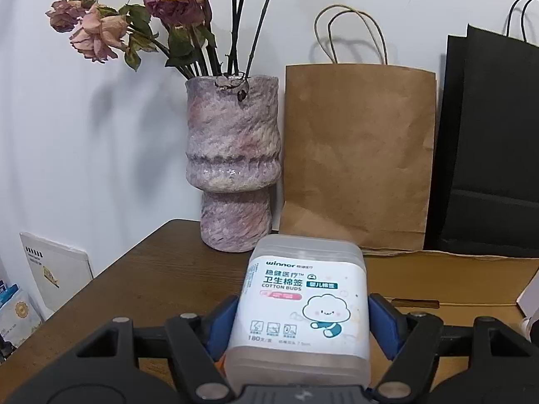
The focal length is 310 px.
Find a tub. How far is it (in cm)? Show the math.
Location: (302, 300)
Edge pixels: (236, 312), (368, 311)
Size in pixels = sqrt((368 - 236)^2 + (312 - 311)^2) = 132 px
Physical size: about 5.1 cm
Depth = focal length * physical size / size in pixels = 310 * 5.1 / 132 = 12.0 cm
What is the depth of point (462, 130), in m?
0.32
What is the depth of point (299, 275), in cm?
12.8
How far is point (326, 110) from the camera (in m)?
0.40
